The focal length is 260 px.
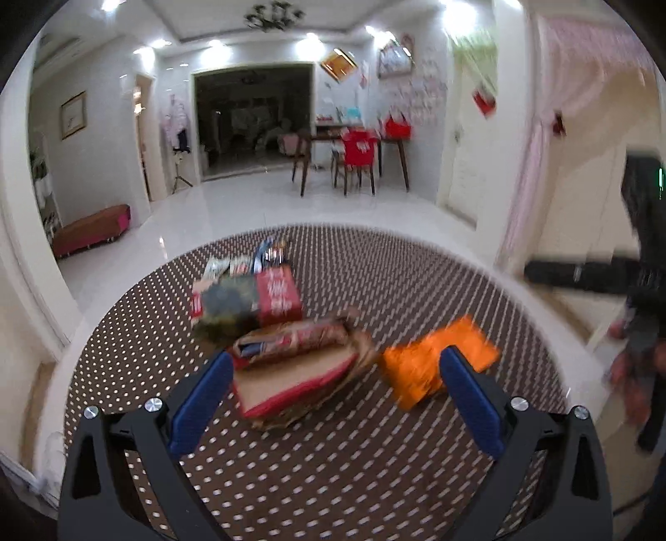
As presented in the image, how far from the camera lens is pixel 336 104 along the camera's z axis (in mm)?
3840

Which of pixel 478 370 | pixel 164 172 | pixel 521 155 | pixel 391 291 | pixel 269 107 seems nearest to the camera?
pixel 478 370

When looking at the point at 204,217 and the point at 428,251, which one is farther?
the point at 204,217

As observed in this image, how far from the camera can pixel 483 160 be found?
80.64 inches

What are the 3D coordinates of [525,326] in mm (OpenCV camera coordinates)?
(234, 59, 248)

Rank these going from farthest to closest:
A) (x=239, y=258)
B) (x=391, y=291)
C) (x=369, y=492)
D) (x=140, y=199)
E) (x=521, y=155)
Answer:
(x=140, y=199) > (x=521, y=155) > (x=239, y=258) > (x=391, y=291) > (x=369, y=492)

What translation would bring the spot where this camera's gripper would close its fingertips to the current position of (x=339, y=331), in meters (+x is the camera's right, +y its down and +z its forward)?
(0.004, 0.007, 0.072)

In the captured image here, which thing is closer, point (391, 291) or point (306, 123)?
point (391, 291)

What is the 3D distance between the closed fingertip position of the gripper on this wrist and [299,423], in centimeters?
8.9

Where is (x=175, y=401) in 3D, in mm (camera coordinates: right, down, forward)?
(-53, 41, 66)

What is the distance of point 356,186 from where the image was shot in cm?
333.7

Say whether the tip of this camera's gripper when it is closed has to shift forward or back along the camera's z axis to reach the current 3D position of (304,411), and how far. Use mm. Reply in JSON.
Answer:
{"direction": "forward", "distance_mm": 43}

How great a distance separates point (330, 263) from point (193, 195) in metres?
3.791

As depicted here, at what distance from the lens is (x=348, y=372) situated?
0.608ft

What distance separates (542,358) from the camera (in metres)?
0.206

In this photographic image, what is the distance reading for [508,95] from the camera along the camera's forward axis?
42.68 inches

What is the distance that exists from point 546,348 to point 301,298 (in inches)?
11.93

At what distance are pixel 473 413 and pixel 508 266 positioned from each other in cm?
201.1

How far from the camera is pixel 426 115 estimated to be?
98.25 inches

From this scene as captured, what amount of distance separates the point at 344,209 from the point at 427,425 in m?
2.594

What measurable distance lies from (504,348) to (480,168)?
2587 millimetres

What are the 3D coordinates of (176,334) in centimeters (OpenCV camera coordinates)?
(-17.5, 6.2, 23.9)

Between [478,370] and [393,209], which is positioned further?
[393,209]

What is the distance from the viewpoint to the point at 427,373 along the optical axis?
19.4 cm

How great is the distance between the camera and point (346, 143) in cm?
256.3

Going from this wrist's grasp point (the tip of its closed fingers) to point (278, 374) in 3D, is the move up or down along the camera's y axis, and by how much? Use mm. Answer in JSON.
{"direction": "down", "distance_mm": 34}

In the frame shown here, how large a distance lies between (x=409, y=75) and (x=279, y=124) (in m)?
2.851
